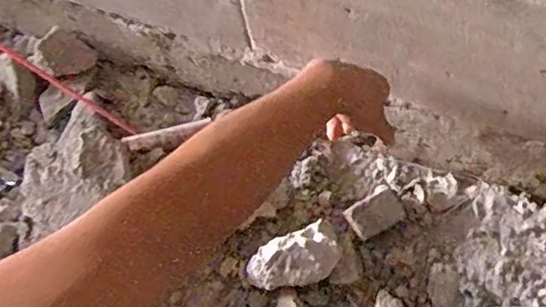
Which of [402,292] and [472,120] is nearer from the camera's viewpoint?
[472,120]

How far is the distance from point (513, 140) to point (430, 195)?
0.148 metres

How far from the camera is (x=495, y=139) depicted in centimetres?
63.1

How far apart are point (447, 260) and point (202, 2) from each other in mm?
429

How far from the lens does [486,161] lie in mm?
692

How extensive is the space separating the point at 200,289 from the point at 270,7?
0.357 m

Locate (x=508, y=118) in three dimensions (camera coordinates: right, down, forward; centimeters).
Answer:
(24.9, -3.7, 57.9)

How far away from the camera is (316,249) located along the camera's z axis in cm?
66.7

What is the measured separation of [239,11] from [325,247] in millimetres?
285

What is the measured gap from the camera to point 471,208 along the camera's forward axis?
2.358ft

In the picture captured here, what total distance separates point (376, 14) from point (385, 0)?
2.1 centimetres

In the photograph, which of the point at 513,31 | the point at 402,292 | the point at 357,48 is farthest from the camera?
the point at 402,292

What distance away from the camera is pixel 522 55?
48.9 cm

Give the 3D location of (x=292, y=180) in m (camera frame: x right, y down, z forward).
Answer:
(0.028, 0.036, 0.768)

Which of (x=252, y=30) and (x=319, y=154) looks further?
(x=319, y=154)

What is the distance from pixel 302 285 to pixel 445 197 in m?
0.219

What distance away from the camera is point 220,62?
73.5 centimetres

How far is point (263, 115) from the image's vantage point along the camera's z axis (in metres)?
0.416

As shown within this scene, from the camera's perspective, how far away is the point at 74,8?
76.0 centimetres

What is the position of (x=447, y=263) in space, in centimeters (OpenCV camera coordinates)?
(22.0, 13.7, 70.1)

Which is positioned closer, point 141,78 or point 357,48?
point 357,48

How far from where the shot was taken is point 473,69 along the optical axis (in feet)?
1.744

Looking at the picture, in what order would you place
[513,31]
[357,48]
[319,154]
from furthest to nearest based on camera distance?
[319,154]
[357,48]
[513,31]
